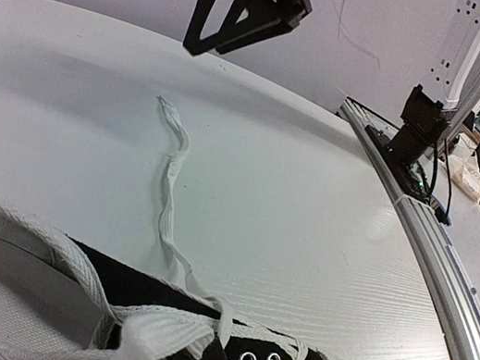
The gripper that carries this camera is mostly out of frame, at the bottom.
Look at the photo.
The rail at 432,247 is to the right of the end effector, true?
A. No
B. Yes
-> B
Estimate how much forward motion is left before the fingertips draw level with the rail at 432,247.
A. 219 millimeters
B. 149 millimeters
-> A
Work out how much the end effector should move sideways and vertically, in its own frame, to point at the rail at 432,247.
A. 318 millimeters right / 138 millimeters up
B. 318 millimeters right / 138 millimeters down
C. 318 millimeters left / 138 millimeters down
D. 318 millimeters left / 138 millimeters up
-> B
